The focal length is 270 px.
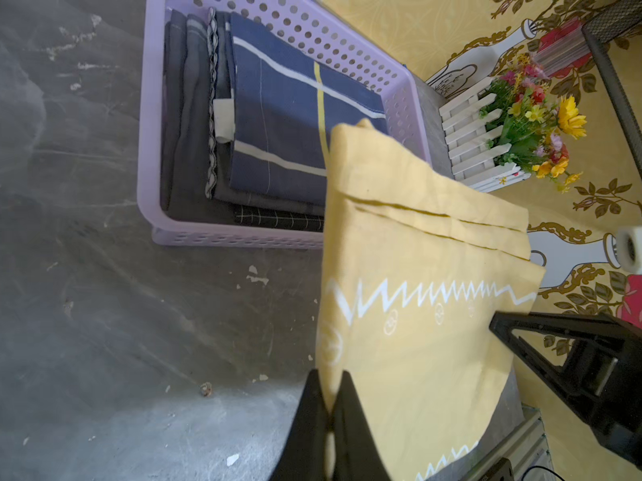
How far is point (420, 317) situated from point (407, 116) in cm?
35.2

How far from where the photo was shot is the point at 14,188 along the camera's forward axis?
0.602 feet

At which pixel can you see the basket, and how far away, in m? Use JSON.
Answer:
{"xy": [148, 146], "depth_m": 0.163}

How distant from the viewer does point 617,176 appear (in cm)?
53.4

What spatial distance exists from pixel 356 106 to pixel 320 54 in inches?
3.23

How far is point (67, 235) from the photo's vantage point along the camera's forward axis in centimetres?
19.4

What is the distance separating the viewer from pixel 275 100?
0.878 ft

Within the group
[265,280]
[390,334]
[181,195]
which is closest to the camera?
[390,334]

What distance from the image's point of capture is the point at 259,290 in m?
0.271

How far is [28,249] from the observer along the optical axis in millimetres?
181

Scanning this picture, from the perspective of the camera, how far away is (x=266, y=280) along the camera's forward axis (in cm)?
27.9

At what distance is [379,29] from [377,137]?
1.908ft

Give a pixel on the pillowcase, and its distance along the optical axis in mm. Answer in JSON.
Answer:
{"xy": [416, 332], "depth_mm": 141}

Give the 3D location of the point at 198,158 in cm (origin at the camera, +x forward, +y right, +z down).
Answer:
(23.9, -10.9, -6.9)

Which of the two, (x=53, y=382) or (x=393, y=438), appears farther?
(x=53, y=382)

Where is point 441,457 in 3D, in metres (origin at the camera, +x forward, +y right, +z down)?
(0.184, 0.082, 0.137)

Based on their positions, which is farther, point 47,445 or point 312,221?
point 312,221

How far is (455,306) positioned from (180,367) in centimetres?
21.0

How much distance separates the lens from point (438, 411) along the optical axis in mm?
174
